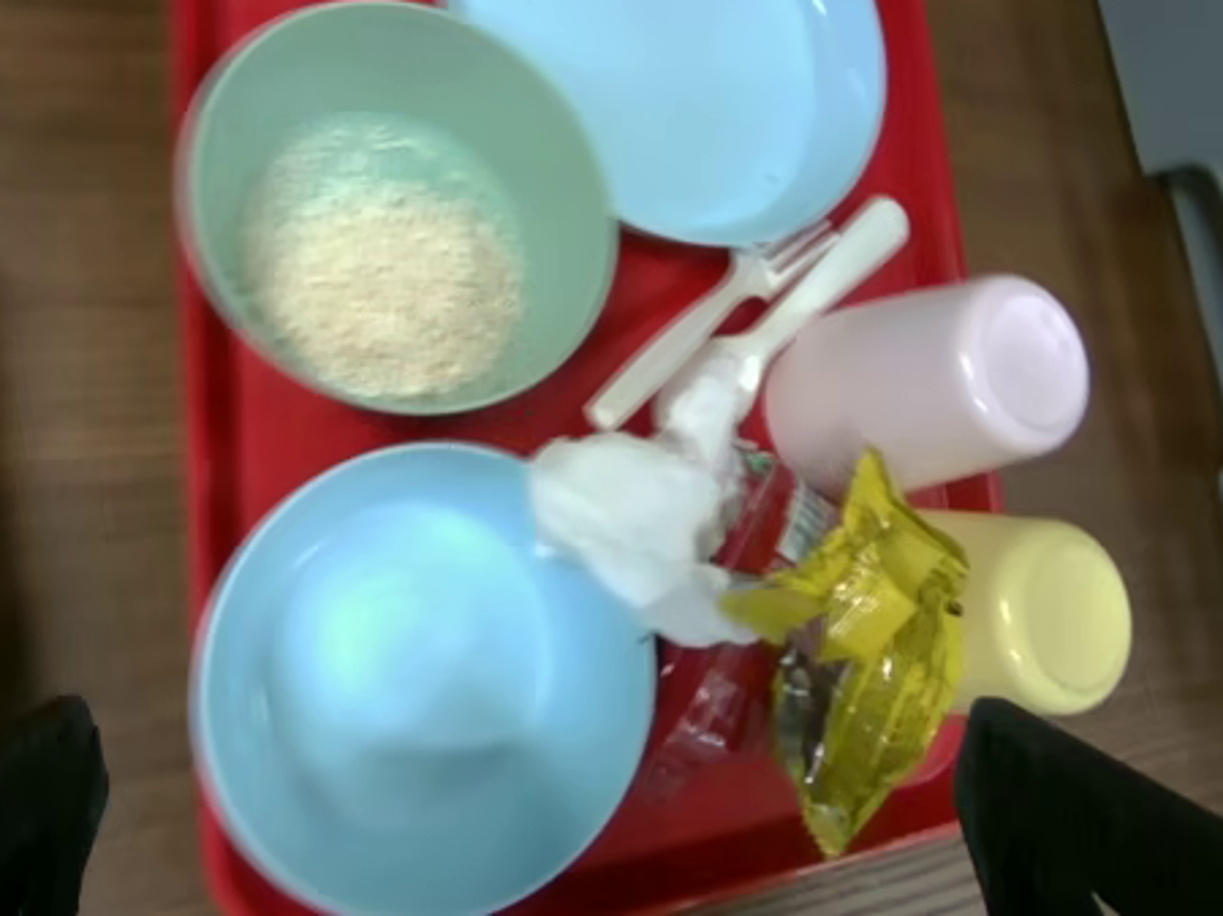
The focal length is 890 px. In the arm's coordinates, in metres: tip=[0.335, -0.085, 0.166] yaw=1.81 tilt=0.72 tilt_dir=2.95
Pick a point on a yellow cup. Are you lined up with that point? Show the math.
Yellow cup: pixel (1044, 591)
Going straight down, the gripper lands at: (326, 649)
Error right in the picture ≈ 0.193 m
Error up in the picture ≈ 0.018 m
Picture right, in the arm's axes = (cos(yaw), sin(yaw)) = (cos(1.81), sin(1.81)) = (-0.237, 0.972)
Picture up, in the arm's axes = (-sin(yaw), cos(yaw)) = (-0.972, -0.237)
Move = error right × picture right + error up × picture up = 0.193 × (-0.237, 0.972) + 0.018 × (-0.972, -0.237) = (-0.063, 0.183) m
New position = tip + move = (0.335, -0.085) + (-0.063, 0.183) = (0.272, 0.098) m
Length of the move = √((-0.063)² + 0.183²) = 0.194 m
Lined up (within 0.02 m)? 0.194 ≥ 0.02, so no
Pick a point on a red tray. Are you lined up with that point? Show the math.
Red tray: pixel (702, 846)
Going straight down, the gripper lands at: (326, 649)
Error right in the picture ≈ 0.127 m
Error up in the picture ≈ -0.066 m
Picture right, in the arm's axes = (cos(yaw), sin(yaw)) = (cos(1.81), sin(1.81)) = (-0.237, 0.972)
Picture up, in the arm's axes = (-sin(yaw), cos(yaw)) = (-0.972, -0.237)
Move = error right × picture right + error up × picture up = 0.127 × (-0.237, 0.972) + (-0.066) × (-0.972, -0.237) = (0.034, 0.139) m
New position = tip + move = (0.335, -0.085) + (0.034, 0.139) = (0.369, 0.054) m
Length of the move = √(0.034² + 0.139²) = 0.143 m
Lined up (within 0.02 m)? 0.143 ≥ 0.02, so no
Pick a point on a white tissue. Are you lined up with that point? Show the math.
White tissue: pixel (629, 496)
Going straight down, the gripper lands at: (326, 649)
Error right in the picture ≈ 0.069 m
Error up in the picture ≈ 0.042 m
Picture right, in the arm's axes = (cos(yaw), sin(yaw)) = (cos(1.81), sin(1.81)) = (-0.237, 0.972)
Picture up, in the arm's axes = (-sin(yaw), cos(yaw)) = (-0.972, -0.237)
Move = error right × picture right + error up × picture up = 0.069 × (-0.237, 0.972) + 0.042 × (-0.972, -0.237) = (-0.057, 0.057) m
New position = tip + move = (0.335, -0.085) + (-0.057, 0.057) = (0.278, -0.028) m
Length of the move = √((-0.057)² + 0.057²) = 0.081 m
Lined up (within 0.02 m)? 0.081 ≥ 0.02, so no
